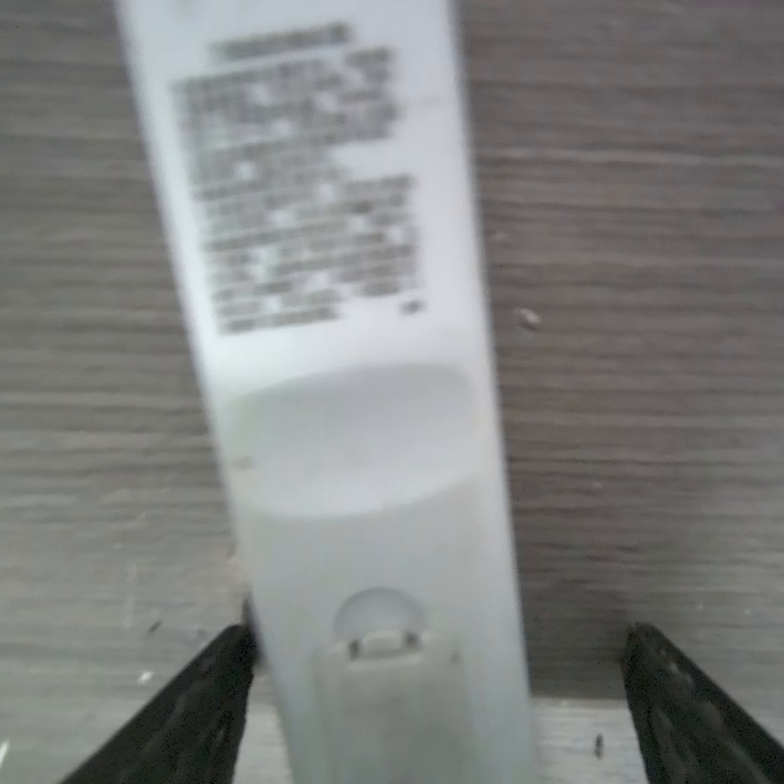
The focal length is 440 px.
Question: Tell me how much farther the gripper must advance to line up with the slim white plastic remote control. Answer in a sentence.
Answer: Along where the gripper points, the separation between its tips and the slim white plastic remote control is 13 mm.

Question: What's the left-right separation from the fingertips to the slim white plastic remote control? Answer in a sentence.
Answer: Taken left-right from the claw, the slim white plastic remote control is located 19 mm to the left.

Question: In the picture from the camera on the wrist, what's the up/down difference between the slim white plastic remote control and the gripper's direction line? Answer in a sentence.
Answer: In the tool frame, the up-or-down offset from the tool line to the slim white plastic remote control is 93 mm up.

